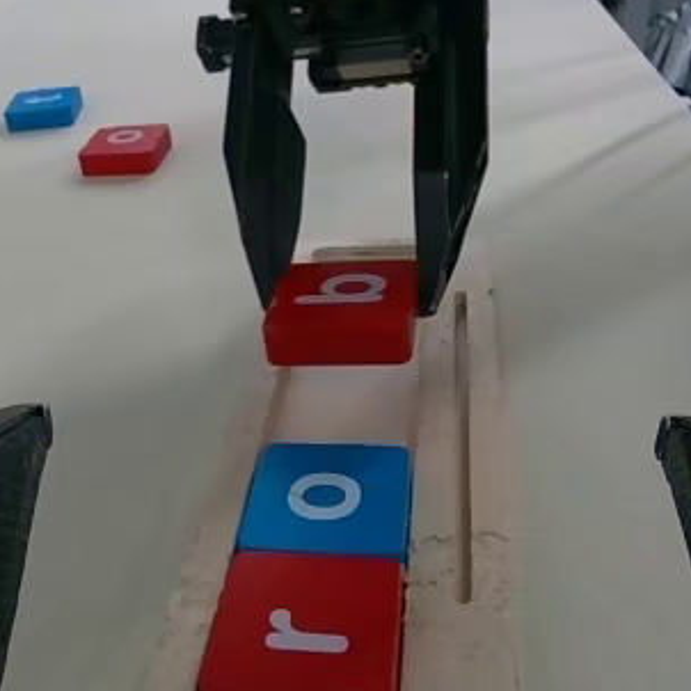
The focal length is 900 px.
Looking at the blue block at (323,499), how wide is it? 29 millimeters.
Give the 3D distance separating the red block at (303,648) and the blue block at (323,499). 33 millimeters.
quick check: the blue block at (323,499) or the red block at (303,648) closer to cam? The red block.
